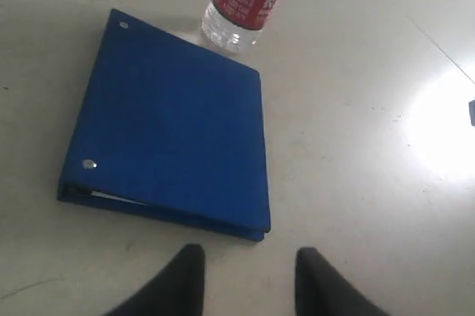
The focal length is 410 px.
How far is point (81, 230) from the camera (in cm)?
25.8
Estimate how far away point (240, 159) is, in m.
0.324
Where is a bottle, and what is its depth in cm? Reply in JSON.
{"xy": [232, 22], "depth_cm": 41.4}
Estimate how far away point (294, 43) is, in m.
0.516
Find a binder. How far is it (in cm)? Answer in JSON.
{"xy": [168, 145], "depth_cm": 29.5}
